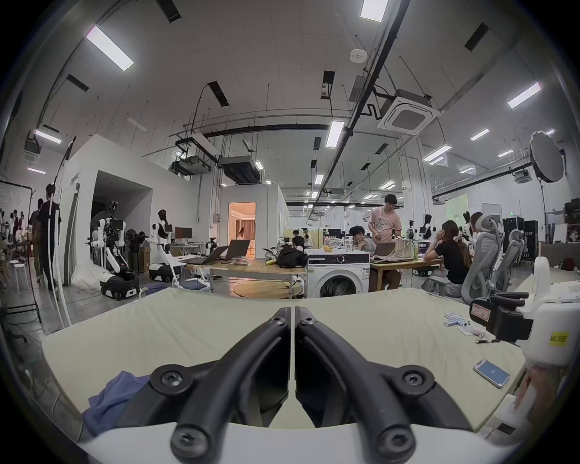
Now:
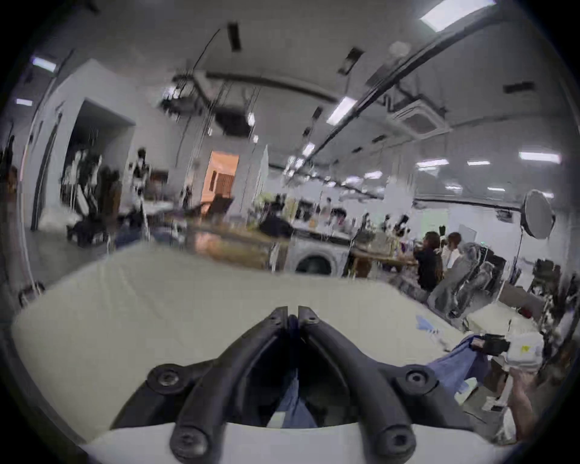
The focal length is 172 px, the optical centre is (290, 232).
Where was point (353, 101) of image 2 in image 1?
[343, 121]
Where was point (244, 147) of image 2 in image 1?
[259, 192]
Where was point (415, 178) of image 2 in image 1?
[427, 174]
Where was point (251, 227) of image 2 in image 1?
[269, 262]
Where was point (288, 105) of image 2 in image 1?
[288, 142]
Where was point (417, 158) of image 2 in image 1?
[422, 154]
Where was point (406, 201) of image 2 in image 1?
[425, 200]
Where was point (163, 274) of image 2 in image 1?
[187, 311]
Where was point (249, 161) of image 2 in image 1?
[266, 204]
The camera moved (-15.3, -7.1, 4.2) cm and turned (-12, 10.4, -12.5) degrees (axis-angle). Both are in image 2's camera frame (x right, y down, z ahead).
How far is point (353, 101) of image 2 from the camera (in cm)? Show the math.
In image 1: (343, 121)
Lens distortion: too large to triangulate
Depth by eye: about 269.0 cm
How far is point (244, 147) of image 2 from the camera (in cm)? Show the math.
In image 1: (259, 192)
Lens distortion: too large to triangulate
Depth by eye: about 562.4 cm
